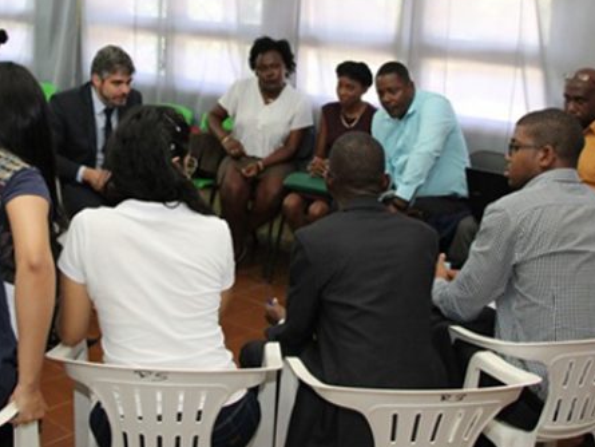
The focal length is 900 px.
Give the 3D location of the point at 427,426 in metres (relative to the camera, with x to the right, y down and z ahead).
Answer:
(0.30, 0.46, 2.08)

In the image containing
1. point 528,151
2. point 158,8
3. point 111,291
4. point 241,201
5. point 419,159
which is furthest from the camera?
point 158,8

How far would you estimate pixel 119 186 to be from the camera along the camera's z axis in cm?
220

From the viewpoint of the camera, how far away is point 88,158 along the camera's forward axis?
4.48m

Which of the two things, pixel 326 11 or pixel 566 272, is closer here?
pixel 566 272

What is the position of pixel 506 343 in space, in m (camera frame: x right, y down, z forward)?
(0.54, 0.31, 2.36)

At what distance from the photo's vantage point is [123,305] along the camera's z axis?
84.1 inches

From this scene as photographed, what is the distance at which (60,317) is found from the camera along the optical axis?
2.22m

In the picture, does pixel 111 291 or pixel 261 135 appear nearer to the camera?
pixel 111 291

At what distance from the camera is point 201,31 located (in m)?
6.13

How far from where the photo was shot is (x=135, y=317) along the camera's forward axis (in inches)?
84.4

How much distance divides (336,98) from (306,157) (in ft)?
1.64

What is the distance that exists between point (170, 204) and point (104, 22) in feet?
15.9

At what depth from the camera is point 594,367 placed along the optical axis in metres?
2.38

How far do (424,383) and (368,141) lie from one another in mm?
644

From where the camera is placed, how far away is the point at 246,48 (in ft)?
19.4

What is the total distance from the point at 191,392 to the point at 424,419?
0.53m

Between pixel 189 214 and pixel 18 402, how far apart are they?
58cm

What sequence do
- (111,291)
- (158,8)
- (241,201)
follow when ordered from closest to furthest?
1. (111,291)
2. (241,201)
3. (158,8)

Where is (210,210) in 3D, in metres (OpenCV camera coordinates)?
(-0.22, -0.03, 2.24)

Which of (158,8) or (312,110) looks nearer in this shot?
(312,110)

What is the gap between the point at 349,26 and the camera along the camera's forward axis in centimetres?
543

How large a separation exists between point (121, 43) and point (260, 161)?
2.10 metres
